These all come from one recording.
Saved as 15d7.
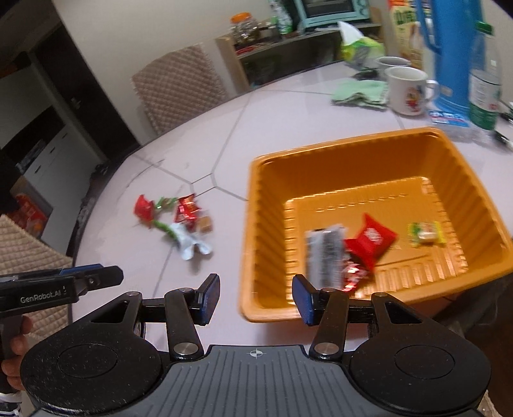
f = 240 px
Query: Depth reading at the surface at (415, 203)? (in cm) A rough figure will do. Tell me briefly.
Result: The depth at the surface at (415, 203) is 26 cm.
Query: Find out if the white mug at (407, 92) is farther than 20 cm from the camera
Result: yes
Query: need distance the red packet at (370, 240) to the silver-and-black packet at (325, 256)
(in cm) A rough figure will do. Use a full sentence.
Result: Taking depth into account, the red packet at (370, 240) and the silver-and-black packet at (325, 256) are 5 cm apart.
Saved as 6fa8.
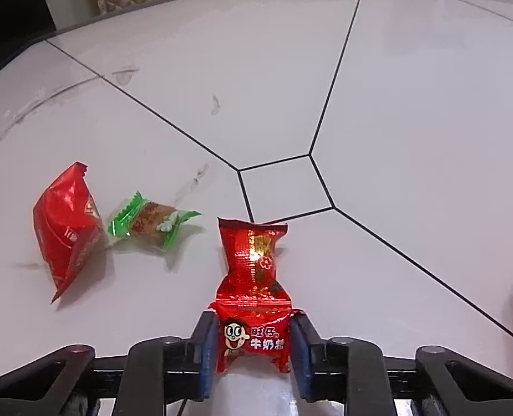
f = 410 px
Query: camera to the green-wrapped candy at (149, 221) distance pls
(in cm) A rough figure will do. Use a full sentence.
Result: The picture puts the green-wrapped candy at (149, 221) at a depth of 21 cm.
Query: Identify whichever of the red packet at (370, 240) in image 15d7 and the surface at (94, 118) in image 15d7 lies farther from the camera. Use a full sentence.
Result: Ranking the red packet at (370, 240) in image 15d7 and the surface at (94, 118) in image 15d7 by depth, the farther comes out as the surface at (94, 118) in image 15d7.
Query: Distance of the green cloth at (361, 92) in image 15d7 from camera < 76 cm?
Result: yes
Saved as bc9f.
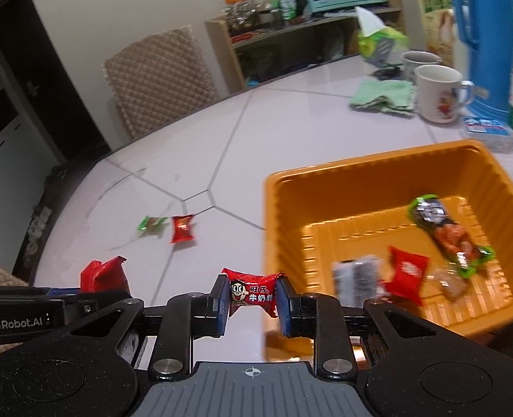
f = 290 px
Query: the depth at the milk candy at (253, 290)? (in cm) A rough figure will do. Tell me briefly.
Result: The depth of the milk candy at (253, 290) is 13 cm.
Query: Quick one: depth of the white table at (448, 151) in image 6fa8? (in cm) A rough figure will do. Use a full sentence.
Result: As far as I can tell, the white table at (448, 151) in image 6fa8 is 24 cm from the camera.
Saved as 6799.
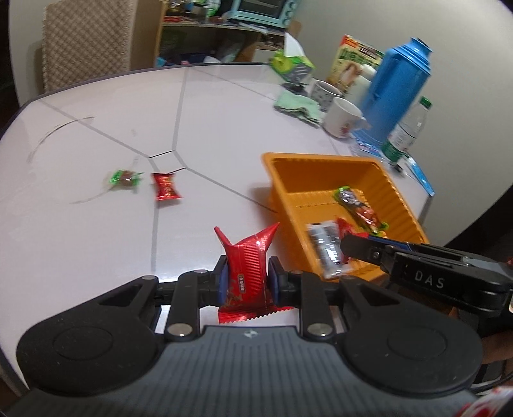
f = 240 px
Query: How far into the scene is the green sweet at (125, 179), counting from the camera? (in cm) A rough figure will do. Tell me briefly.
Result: The depth of the green sweet at (125, 179) is 30 cm.
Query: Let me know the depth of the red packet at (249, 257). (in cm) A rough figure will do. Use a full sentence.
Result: Relative to the camera, the red packet at (249, 257) sits at a depth of 13 cm.
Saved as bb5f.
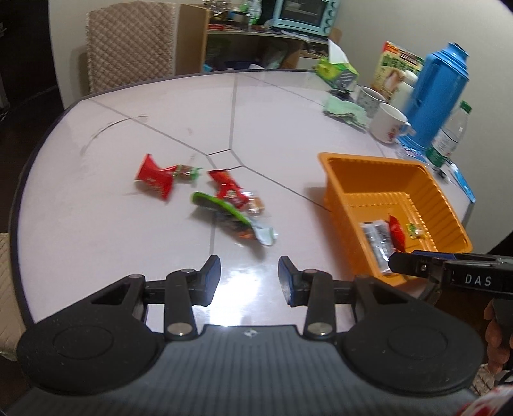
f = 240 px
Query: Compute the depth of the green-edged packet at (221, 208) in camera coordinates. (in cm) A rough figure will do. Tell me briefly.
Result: The green-edged packet at (221, 208) sits 29 cm from the camera.
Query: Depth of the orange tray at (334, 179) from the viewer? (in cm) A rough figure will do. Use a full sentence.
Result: The orange tray at (334, 179) lies at roughly 31 cm from the camera.
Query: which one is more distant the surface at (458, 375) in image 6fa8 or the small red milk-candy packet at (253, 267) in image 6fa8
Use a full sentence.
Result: Of the surface at (458, 375) in image 6fa8 and the small red milk-candy packet at (253, 267) in image 6fa8, the camera is farther from the small red milk-candy packet at (253, 267) in image 6fa8.
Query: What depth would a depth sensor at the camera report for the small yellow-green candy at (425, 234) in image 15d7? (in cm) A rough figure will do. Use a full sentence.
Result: The small yellow-green candy at (425, 234) in image 15d7 has a depth from the camera of 22 cm.
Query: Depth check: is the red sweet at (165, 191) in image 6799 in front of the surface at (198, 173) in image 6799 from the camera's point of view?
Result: yes
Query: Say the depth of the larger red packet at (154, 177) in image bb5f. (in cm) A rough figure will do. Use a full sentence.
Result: The depth at the larger red packet at (154, 177) in image bb5f is 30 cm.
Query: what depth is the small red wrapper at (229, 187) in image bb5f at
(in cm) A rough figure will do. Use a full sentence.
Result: From the lens, the small red wrapper at (229, 187) in image bb5f is about 32 cm away.
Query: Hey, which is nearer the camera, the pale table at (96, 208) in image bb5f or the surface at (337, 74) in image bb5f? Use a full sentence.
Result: Looking at the pale table at (96, 208) in image bb5f and the surface at (337, 74) in image bb5f, what sits nearer the lens is the pale table at (96, 208) in image bb5f.
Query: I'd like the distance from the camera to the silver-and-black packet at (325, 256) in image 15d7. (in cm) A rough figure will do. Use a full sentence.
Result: The range from the camera to the silver-and-black packet at (325, 256) in image 15d7 is 24 cm.
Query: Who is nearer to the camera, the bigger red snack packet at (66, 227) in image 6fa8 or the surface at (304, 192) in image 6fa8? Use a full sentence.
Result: In the depth comparison of the bigger red snack packet at (66, 227) in image 6fa8 and the surface at (304, 192) in image 6fa8, the closer one is the bigger red snack packet at (66, 227) in image 6fa8.
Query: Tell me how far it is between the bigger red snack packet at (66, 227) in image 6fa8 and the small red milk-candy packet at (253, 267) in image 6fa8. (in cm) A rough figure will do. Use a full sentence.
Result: From the bigger red snack packet at (66, 227) in image 6fa8 to the small red milk-candy packet at (253, 267) in image 6fa8 it is 9 cm.
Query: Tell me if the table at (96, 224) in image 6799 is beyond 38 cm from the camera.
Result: no
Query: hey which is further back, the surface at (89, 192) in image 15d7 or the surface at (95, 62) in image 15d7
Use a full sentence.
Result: Of the two, the surface at (89, 192) in image 15d7 and the surface at (95, 62) in image 15d7, the farther is the surface at (89, 192) in image 15d7.
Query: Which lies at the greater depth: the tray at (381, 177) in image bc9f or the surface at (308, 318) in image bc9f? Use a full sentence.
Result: Of the two, the tray at (381, 177) in image bc9f and the surface at (308, 318) in image bc9f, the farther is the tray at (381, 177) in image bc9f.
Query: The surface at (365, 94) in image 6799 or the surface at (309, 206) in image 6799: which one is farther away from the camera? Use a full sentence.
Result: As for the surface at (365, 94) in image 6799 and the surface at (309, 206) in image 6799, the farther away is the surface at (365, 94) in image 6799.
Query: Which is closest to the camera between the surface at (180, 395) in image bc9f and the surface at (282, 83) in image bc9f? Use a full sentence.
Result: For the surface at (180, 395) in image bc9f versus the surface at (282, 83) in image bc9f, closer to the camera is the surface at (180, 395) in image bc9f.
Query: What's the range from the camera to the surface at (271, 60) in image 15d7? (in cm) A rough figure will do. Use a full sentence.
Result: The camera sees the surface at (271, 60) in image 15d7 at a depth of 126 cm.
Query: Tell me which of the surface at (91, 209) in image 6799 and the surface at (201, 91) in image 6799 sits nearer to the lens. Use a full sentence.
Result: Out of the surface at (91, 209) in image 6799 and the surface at (201, 91) in image 6799, closest to the camera is the surface at (91, 209) in image 6799.
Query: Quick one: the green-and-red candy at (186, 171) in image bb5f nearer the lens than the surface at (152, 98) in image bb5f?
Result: yes
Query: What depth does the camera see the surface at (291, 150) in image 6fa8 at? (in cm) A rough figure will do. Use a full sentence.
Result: The range from the camera to the surface at (291, 150) in image 6fa8 is 26 cm.
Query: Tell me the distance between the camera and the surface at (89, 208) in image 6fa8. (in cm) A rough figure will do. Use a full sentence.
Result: The depth of the surface at (89, 208) in image 6fa8 is 21 cm.
